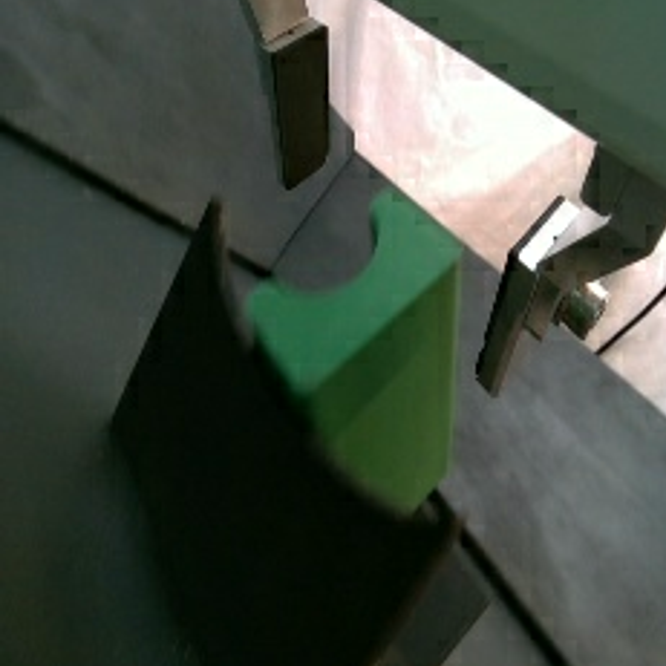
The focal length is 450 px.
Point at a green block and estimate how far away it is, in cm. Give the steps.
Pixel: (370, 358)
Edges: (310, 418), (457, 306)
Apparent span = sqrt((457 - 310)**2 + (418 - 306)**2) = 185 px
Actual span ~ 5.5 cm
Distance = focal length * actual span / apparent span = 450 * 5.5 / 185 = 13.4 cm
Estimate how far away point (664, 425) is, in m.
0.372
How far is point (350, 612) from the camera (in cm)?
10.5
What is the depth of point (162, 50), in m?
0.378
